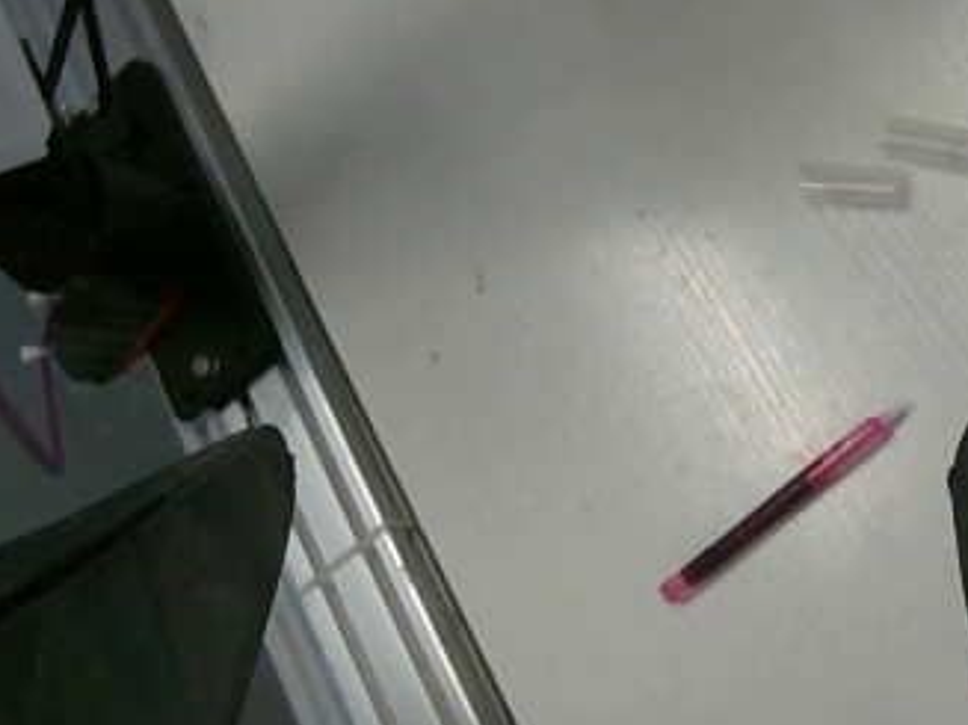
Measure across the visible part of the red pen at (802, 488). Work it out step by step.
Physical size ≈ 12.1 cm
Opposite edges: (664, 597), (906, 407)
Apparent size = √((906 − 664)² + (597 − 407)²) = 308 px
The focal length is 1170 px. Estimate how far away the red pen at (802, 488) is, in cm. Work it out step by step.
Distance from the camera = focal length × physical size / apparent size = 1170 × 12.1 / 308 = 46.0 cm
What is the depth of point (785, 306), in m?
0.458
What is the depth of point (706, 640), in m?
0.456
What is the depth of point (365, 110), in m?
0.567
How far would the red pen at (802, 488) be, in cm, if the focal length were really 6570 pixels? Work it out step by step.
Distance from the camera = focal length × physical size / apparent size = 6570 × 12.1 / 308 = 258.1 cm
